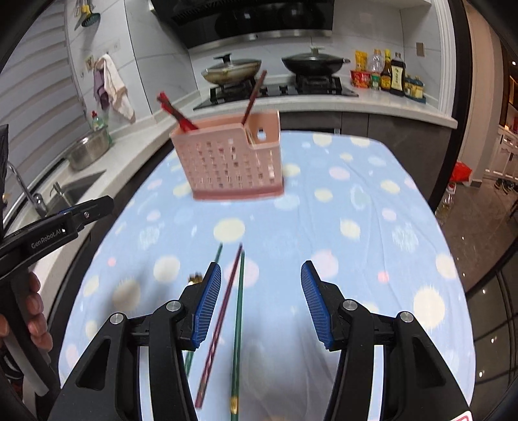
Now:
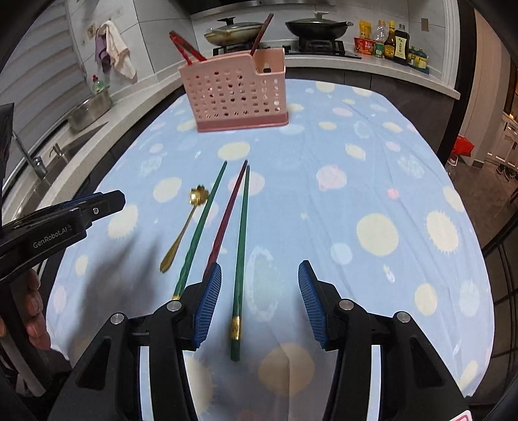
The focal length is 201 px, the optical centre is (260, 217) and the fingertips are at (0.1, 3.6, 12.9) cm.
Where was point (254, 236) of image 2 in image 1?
[249, 328]
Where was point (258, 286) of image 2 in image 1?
[252, 373]
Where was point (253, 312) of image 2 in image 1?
[249, 392]
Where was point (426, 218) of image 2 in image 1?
[413, 297]
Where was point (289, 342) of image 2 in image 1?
[278, 415]
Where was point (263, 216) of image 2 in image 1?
[257, 310]
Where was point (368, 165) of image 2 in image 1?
[361, 245]
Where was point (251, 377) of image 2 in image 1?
out of view
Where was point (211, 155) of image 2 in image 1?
[207, 233]
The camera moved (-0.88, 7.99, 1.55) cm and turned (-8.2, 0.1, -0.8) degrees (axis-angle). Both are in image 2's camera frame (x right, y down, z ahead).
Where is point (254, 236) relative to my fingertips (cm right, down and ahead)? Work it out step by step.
Match in image 1: (249, 328)
Lens distortion: too large to triangulate
Depth ≈ 20.9 cm
Right of the camera = (x − centre x) × depth / focal length = (254 − 260) × 20.9 / 201 = -0.6 cm
Down from the camera = (y − centre y) × depth / focal length = (236 − 217) × 20.9 / 201 = 2.0 cm
From the fingertips = (right, down, depth) − fingertips = (-0.6, 2.0, 20.9) − (0.1, 3.6, 12.9) = (-0.7, -1.6, 8.0) cm
Is that point where the fingertips would close? no
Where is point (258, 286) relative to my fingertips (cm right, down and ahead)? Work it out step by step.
Match in image 1: (252, 373)
Lens distortion: too large to triangulate
Depth ≈ 17.7 cm
Right of the camera ≈ -0.2 cm
Down from the camera ≈ 6.3 cm
From the fingertips = (right, down, depth) − fingertips = (-0.2, 6.3, 17.7) − (0.1, 3.6, 12.9) = (-0.3, 2.7, 4.8) cm
Is that point where the fingertips would close? no
